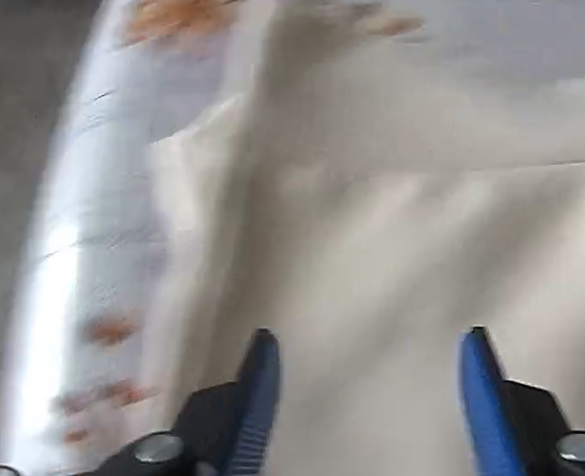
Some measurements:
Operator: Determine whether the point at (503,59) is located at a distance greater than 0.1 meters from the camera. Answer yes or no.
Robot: Yes.
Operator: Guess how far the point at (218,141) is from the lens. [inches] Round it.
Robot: 9 inches, roughly.
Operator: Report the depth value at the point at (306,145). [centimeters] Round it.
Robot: Estimated at 22 centimeters.
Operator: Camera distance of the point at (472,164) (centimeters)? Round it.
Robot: It's 21 centimeters away.
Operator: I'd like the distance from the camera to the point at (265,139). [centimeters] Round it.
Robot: Roughly 22 centimeters.
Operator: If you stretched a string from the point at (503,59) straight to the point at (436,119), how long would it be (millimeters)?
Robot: About 129 millimeters, straight-line.
